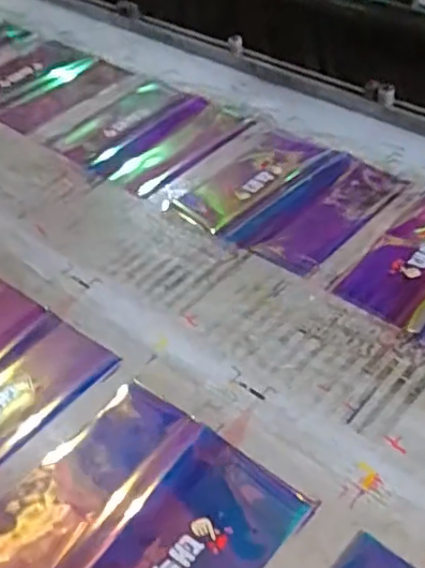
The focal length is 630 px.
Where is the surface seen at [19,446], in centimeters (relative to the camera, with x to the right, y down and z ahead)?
(-24.1, 20.4, 79.5)

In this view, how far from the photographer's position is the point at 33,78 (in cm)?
148.7

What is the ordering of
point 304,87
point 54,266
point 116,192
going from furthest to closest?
point 304,87, point 116,192, point 54,266

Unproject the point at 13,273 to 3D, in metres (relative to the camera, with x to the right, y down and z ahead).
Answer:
(-0.311, -0.013, 1.031)

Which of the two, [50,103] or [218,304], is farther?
[50,103]

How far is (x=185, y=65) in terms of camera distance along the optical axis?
4.614 ft

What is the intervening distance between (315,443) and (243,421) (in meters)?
0.10

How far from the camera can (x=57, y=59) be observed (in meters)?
1.52

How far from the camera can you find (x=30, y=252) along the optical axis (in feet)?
3.48

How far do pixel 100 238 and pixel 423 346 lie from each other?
54.2 cm

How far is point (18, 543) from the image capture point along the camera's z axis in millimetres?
700

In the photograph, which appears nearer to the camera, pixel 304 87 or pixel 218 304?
pixel 218 304

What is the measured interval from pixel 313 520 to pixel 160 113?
89.2 cm

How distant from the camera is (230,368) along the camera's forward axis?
84.8cm

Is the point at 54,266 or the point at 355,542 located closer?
the point at 355,542

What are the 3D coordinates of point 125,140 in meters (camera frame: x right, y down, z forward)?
(-0.161, -0.266, 1.260)

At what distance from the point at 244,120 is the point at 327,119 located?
15.8 centimetres

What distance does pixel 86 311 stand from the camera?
0.95 metres

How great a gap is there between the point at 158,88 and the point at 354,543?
1.04m

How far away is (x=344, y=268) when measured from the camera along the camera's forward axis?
3.130 feet

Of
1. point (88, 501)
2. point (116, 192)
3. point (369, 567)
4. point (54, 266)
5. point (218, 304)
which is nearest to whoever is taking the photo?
point (369, 567)

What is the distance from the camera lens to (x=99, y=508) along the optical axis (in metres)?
0.72

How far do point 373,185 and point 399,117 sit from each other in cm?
18.4
